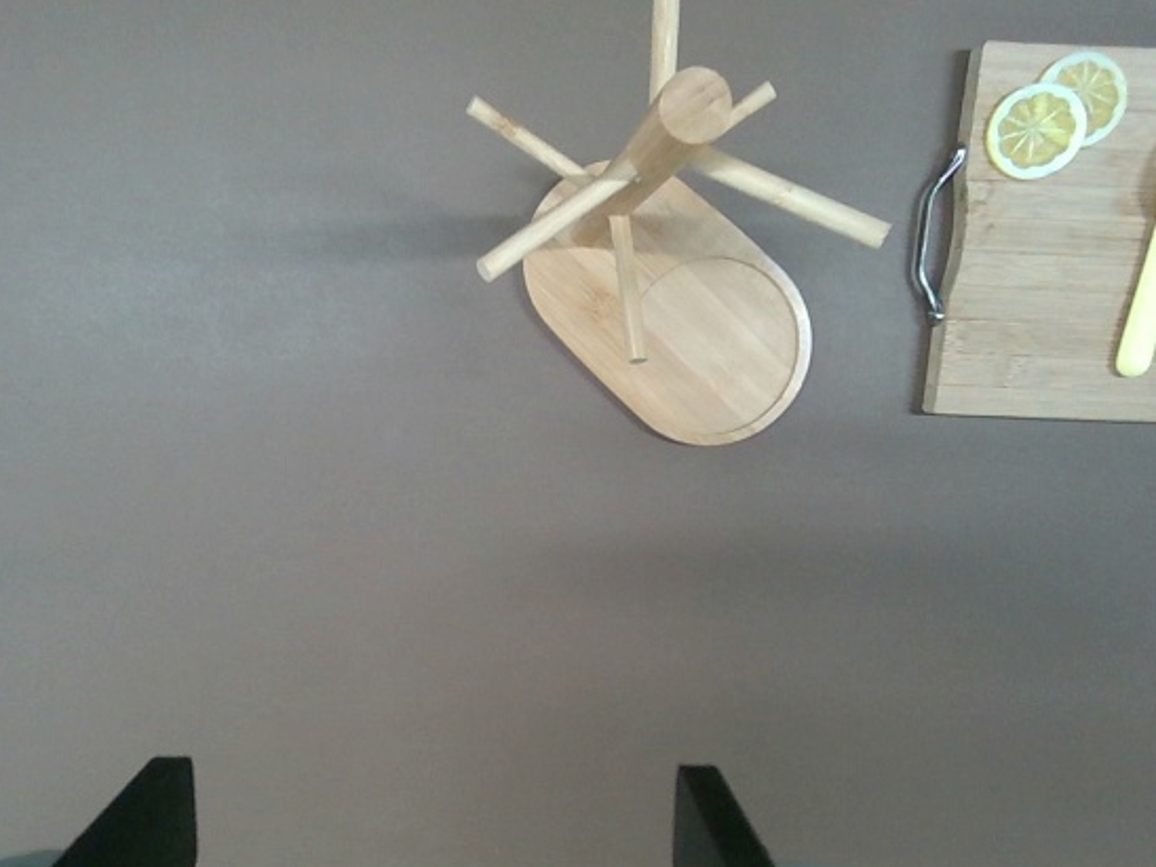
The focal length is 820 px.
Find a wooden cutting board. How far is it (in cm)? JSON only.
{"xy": [1045, 249], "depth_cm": 54.3}
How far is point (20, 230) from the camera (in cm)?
55.1
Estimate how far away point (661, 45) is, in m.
0.307
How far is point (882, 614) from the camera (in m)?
0.606
